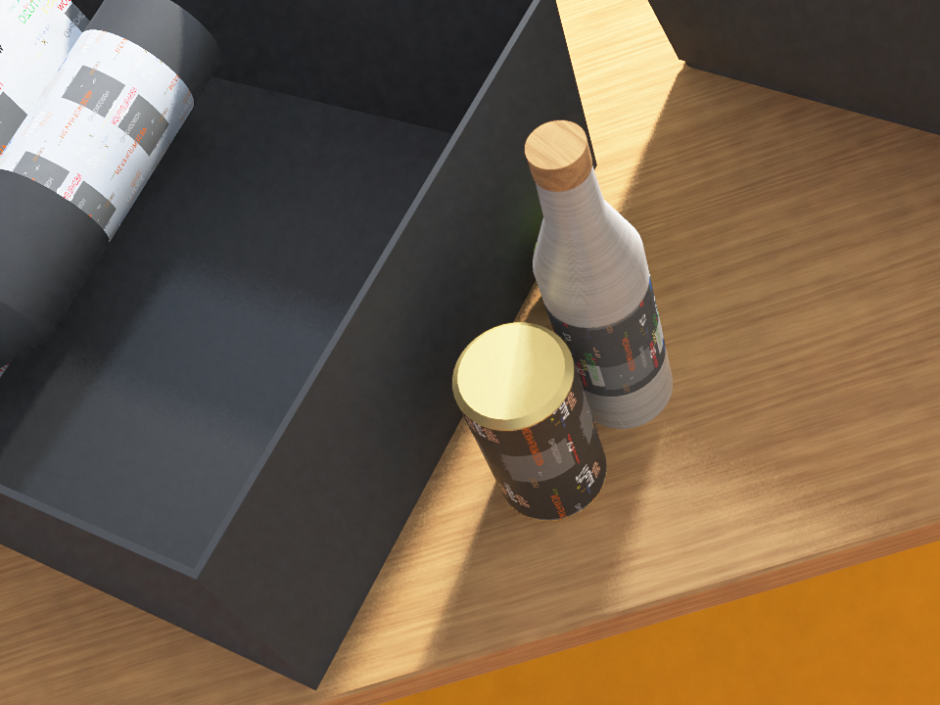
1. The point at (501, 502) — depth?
79.9 cm
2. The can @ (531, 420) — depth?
68.5 cm
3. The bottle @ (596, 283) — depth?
68.4 cm
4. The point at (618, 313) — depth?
70.5 cm
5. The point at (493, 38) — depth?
84.4 cm
